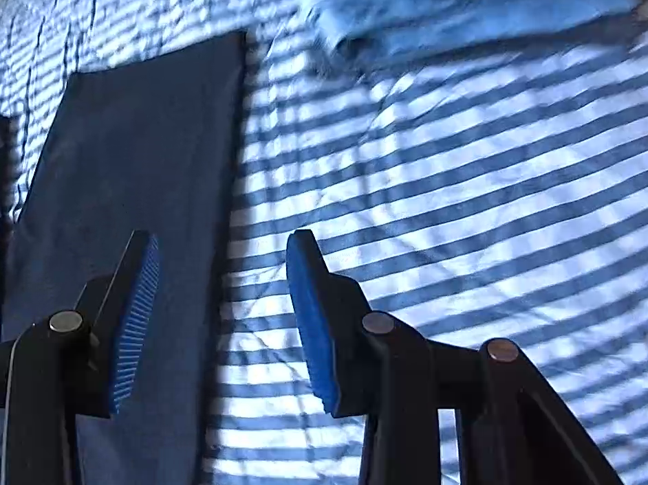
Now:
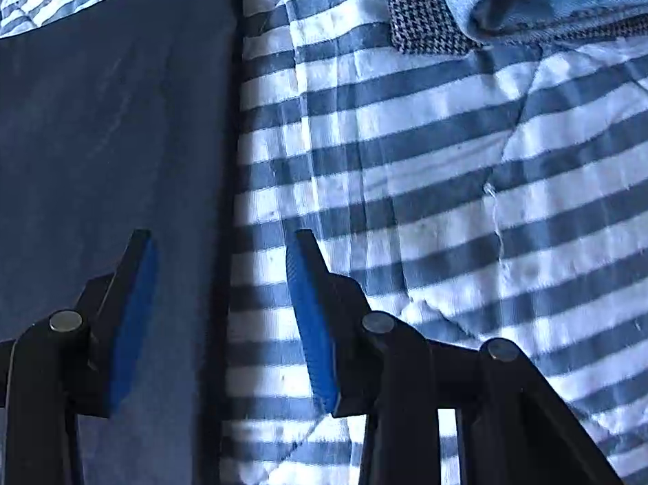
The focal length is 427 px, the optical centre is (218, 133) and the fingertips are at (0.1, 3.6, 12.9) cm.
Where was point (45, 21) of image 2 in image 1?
[118, 64]
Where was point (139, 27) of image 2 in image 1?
[186, 71]
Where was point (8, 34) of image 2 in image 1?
[87, 70]
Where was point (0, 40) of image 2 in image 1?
[83, 73]
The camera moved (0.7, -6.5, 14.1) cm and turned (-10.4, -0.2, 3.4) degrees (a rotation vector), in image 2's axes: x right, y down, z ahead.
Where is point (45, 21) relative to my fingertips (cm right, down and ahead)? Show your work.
Match in image 1: (118, 64)
Lens distortion: too large to triangulate
Depth by eye ≈ 25.3 cm
Right of the camera ≈ -11.2 cm
Down from the camera ≈ -7.2 cm
From the fingertips = (right, down, depth) − fingertips = (-11.2, -7.2, 25.3) − (0.1, 3.6, 12.9) = (-11.3, -10.8, 12.4) cm
Between the fingers? no
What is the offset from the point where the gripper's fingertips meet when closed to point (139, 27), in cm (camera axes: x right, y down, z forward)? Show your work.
Match in image 1: (186, 71)
Lens distortion: small
With the camera's turn undone = (186, 71) rotated by (10.4, 0.2, -3.4) degrees = (180, -9)
Disparity in x = 180 − 139 = 41 px
Pixels from centre = 180 − 218 = -38 px
Depth = (focal length × move right − pixels from centre × move ahead) / disparity = (427 × 0.7 − (-38) × 14.1) / 41 = (298.9 − (-535.8)) / 41 = 834.7 / 41 = 20.4 cm
Right of the camera ≈ -3.9 cm
Down from the camera ≈ -5.2 cm
From the fingertips = (right, down, depth) − fingertips = (-3.9, -5.2, 20.4) − (0.1, 3.6, 12.9) = (-4.0, -8.8, 7.5) cm
Between the fingers? no
